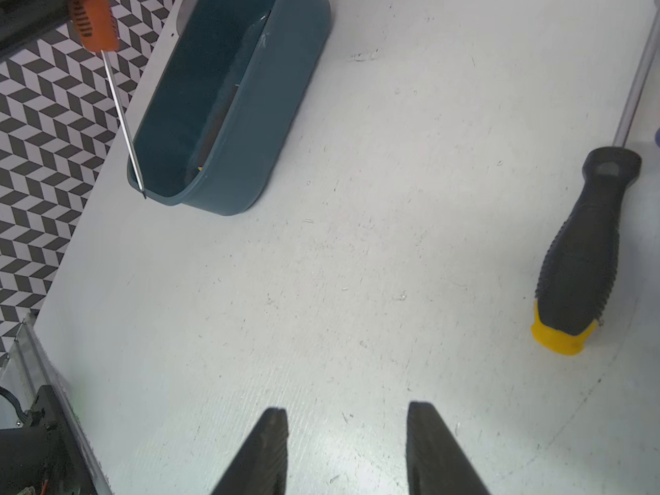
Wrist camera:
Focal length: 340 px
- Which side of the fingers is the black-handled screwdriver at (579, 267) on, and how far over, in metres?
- 0.098 metres to the right, approximately.
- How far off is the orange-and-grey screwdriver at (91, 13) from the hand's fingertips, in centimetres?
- The fingertips are 19.5 centimetres from the orange-and-grey screwdriver at (91, 13).
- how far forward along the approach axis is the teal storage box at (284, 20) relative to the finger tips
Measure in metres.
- The teal storage box at (284, 20) is 0.247 metres ahead.
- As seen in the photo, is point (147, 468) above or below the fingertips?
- Point (147, 468) appears below the fingertips in the photo.
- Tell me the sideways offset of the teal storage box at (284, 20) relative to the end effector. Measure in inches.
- Approximately 1.4 inches to the left.
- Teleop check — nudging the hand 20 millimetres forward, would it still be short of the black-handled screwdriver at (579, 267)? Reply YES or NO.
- YES
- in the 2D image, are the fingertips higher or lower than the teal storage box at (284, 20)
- In the 2D image, the fingertips appear lower than the teal storage box at (284, 20).
